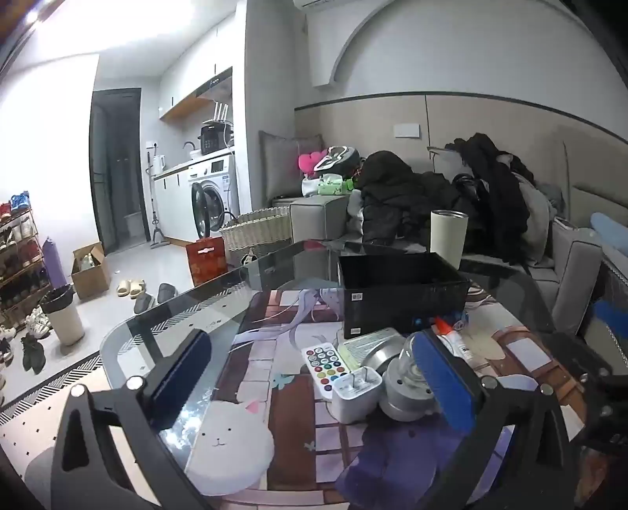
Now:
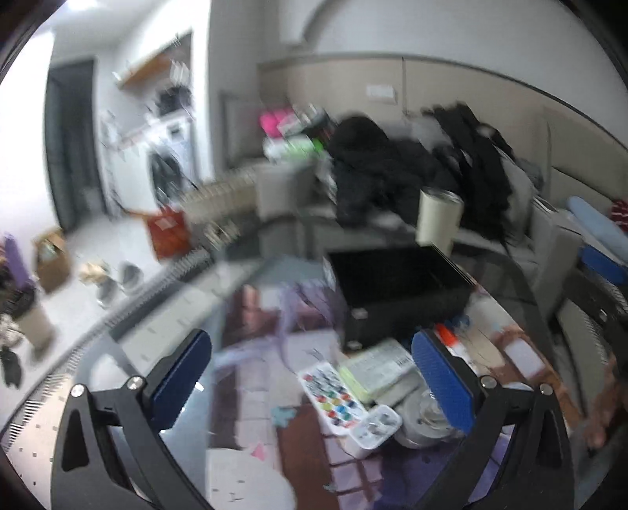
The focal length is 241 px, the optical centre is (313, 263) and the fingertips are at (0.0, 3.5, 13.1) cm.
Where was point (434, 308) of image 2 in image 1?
[428, 299]
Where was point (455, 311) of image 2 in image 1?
[453, 307]
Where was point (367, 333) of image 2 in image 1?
[367, 319]
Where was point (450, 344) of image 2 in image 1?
[447, 334]
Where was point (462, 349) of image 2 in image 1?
[456, 337]
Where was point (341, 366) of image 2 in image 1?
[340, 345]
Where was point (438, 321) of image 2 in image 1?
[436, 316]
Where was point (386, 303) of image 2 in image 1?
[380, 286]
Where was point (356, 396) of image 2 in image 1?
[349, 368]
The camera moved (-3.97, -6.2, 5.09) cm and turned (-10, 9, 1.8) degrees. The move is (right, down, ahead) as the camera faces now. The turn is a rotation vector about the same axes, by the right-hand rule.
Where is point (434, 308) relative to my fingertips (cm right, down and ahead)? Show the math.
In image 1: (428, 299)
Lens distortion: noticeable, but triangulation still works here
Corrected for the turn = (428, 299) rotated by (10, -9, -1.8) degrees = (384, 253)
Disparity in y = 253 − 308 = -55 px
Pixels from centre = 253 − 263 = -10 px
Depth = (focal length × move down − pixels from centre × move ahead) ÷ disparity = (241 × (-6.2) − (-10) × 5.09) ÷ (-55) = (-1494.2 − (-50.9)) ÷ (-55) = -1443.3 ÷ (-55) = 26.2 cm
Right of the camera ≈ 14.6 cm
Down from the camera ≈ 5.4 cm
Offset = (right, down, depth) − fingertips = (14.6, 5.4, 26.2) − (0.0, 3.5, 13.1) = (14.6, 1.9, 13.1) cm
Between the fingers? no
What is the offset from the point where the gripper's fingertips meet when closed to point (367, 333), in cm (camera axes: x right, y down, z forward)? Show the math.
In image 1: (367, 319)
Lens distortion: small
Corrected for the turn = (367, 319) rotated by (10, -9, -1.8) degrees = (328, 274)
Disparity in y = 274 − 333 = -59 px
Pixels from centre = 274 − 263 = 11 px
Depth = (focal length × move down − pixels from centre × move ahead) ÷ disparity = (241 × (-6.2) − 11 × 5.09) ÷ (-59) = (-1494.2 − 55.99) ÷ (-59) = -1550.19 ÷ (-59) = 26.3 cm
Right of the camera ≈ 6.2 cm
Down from the camera ≈ 8.0 cm
Offset = (right, down, depth) − fingertips = (6.2, 8.0, 26.3) − (0.0, 3.5, 13.1) = (6.2, 4.5, 13.2) cm
Between the fingers? no
